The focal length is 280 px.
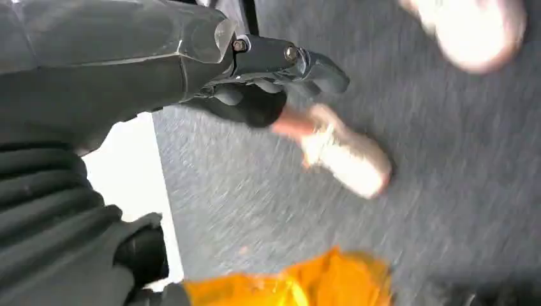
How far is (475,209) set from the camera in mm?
431

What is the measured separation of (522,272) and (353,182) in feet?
0.887

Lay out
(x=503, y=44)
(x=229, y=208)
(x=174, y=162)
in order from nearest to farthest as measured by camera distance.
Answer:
(x=503, y=44)
(x=229, y=208)
(x=174, y=162)

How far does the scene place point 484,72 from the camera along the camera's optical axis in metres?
0.421

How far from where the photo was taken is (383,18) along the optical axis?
0.535m

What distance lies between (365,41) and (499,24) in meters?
0.228

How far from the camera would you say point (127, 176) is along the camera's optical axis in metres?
1.178

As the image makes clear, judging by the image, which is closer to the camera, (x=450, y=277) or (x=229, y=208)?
(x=450, y=277)

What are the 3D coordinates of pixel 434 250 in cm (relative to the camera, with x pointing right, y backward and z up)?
(28.2, -47.4, -16.6)

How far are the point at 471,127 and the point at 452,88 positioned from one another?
7.0 centimetres

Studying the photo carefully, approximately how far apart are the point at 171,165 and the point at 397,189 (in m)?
0.957

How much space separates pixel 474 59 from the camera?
16.13 inches

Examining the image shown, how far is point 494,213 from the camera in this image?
0.415 meters

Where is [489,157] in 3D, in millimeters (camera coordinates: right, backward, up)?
(334, -418, -5)

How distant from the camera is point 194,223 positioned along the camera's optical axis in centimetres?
106.7

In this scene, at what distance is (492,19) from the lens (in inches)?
14.95

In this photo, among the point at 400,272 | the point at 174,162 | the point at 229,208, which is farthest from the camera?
the point at 174,162

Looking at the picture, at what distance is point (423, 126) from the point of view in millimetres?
483

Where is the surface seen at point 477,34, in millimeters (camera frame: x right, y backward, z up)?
(296, -391, 172)

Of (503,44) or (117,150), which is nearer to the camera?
(503,44)

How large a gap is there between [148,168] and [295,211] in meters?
0.826

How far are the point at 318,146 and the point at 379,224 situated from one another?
0.198m

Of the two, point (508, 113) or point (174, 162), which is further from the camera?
point (174, 162)
